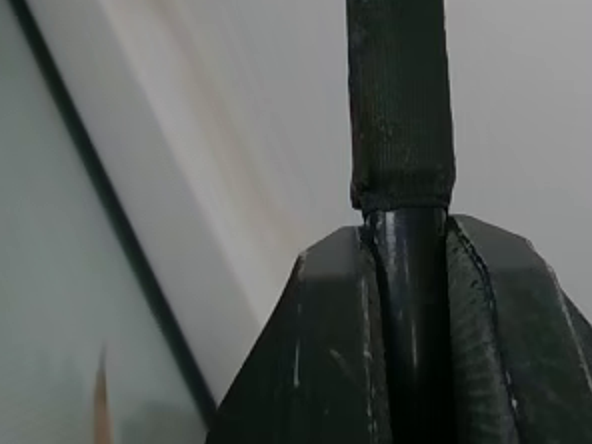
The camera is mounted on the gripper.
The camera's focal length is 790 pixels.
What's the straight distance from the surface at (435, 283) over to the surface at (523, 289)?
16 mm.
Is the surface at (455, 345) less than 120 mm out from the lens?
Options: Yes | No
Yes
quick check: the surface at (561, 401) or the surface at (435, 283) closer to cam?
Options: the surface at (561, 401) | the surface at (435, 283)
the surface at (561, 401)
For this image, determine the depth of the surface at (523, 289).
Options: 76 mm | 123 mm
76 mm
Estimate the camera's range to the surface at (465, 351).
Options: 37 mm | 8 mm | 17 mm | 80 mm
80 mm
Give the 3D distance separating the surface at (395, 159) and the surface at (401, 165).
1 mm.
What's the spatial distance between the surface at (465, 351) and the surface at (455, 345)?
5 mm.
